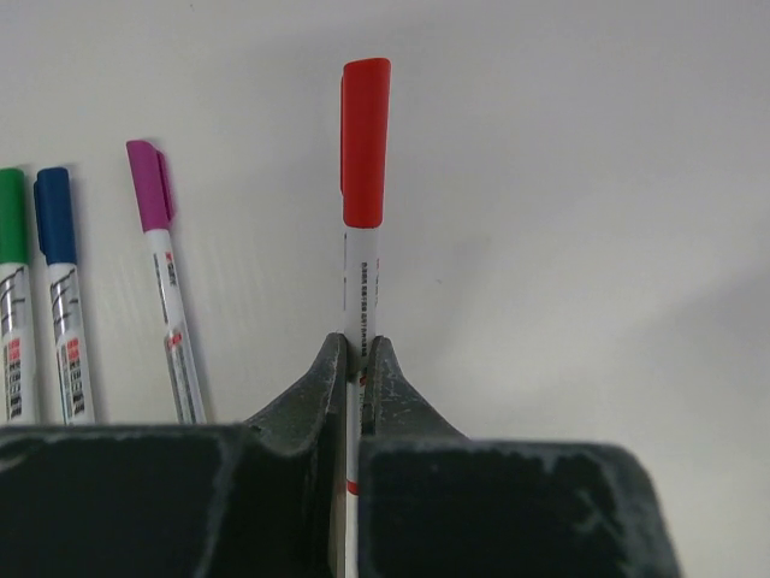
Tell me how wide the purple cap located at [146, 159] is. Give it in metres.
0.014 m
Is the purple cap located at [146, 159] farther from the camera than the red cap located at [365, 77], or is it the other way around?
A. the purple cap B. the red cap
A
What's the physical length of the purple cap located at [146, 159]?
A. 0.040 m B. 0.020 m
A
will need to grip the red cap located at [365, 77], how wide is it
Give it in metres.
0.011 m
How long is the blue cap located at [52, 186] physically?
A. 0.027 m B. 0.012 m C. 0.040 m D. 0.018 m
C
Give an estimate of the overall length of the red cap located at [365, 77].
A. 0.021 m B. 0.041 m
B
